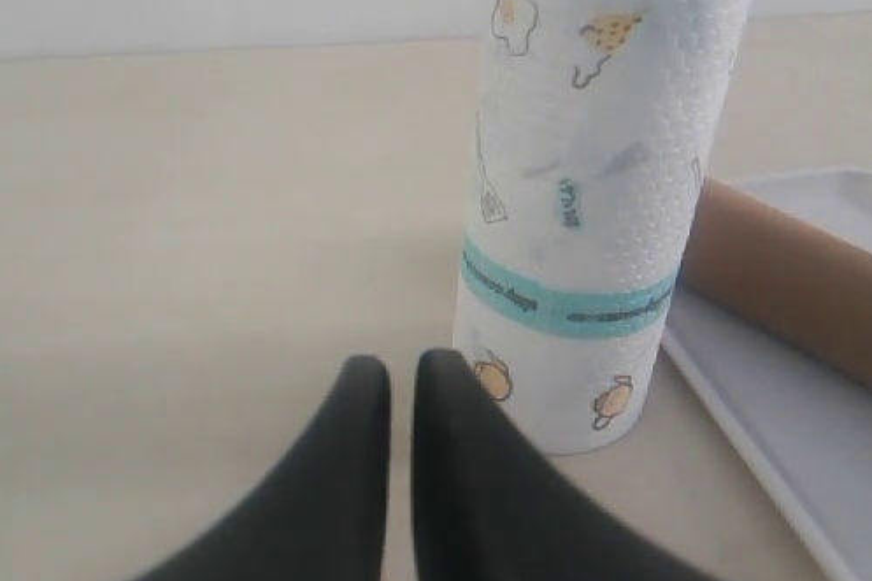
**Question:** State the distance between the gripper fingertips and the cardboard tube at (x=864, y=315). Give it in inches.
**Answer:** 11.6 inches

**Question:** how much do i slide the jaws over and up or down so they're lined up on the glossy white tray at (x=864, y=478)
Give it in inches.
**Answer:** 6.8 inches right and 5.3 inches down

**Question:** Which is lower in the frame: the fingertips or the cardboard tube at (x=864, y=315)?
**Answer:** the fingertips

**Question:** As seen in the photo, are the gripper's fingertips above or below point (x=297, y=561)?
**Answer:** above

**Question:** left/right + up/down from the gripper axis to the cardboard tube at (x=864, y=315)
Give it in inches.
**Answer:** 7.2 inches right and 3.3 inches down

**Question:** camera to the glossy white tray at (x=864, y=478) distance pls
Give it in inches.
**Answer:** 13.0 inches

